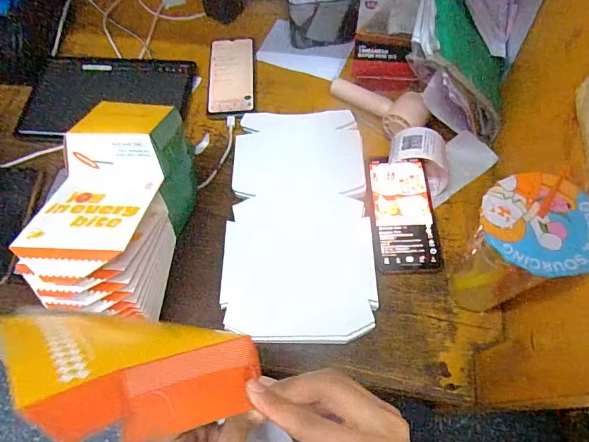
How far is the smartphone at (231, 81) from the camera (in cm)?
62.8
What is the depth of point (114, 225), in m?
0.396
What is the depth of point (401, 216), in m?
0.501
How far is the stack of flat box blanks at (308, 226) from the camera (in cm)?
51.4
